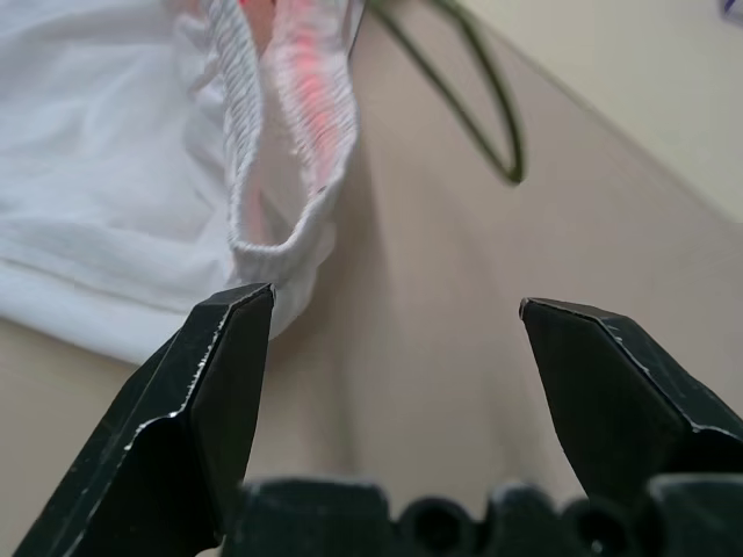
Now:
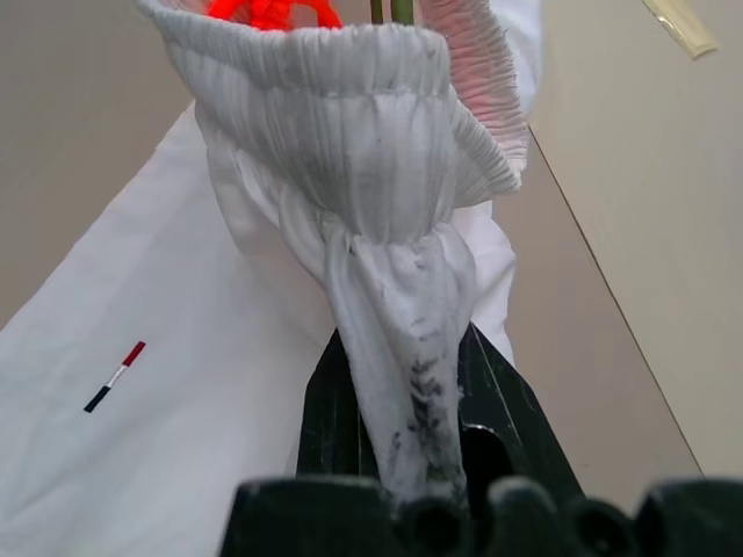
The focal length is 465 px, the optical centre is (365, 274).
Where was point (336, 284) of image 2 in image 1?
moved
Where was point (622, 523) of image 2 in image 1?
on the gripper
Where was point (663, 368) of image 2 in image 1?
[686, 169]
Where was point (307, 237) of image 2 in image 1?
moved
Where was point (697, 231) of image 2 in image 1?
[663, 40]
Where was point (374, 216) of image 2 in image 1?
moved
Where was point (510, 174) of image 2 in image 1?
moved
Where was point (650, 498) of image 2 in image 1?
on the gripper
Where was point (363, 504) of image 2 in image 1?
on the gripper
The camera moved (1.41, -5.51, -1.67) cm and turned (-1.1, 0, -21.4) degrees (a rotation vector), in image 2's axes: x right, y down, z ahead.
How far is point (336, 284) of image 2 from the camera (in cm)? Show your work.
Same point in image 1: it moved, so can't triangulate
Depth by eye ~ 6.6 cm
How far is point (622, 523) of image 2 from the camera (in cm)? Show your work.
Same point in image 1: it moves with the camera, so can't triangulate
Depth by eye ~ 4.9 cm
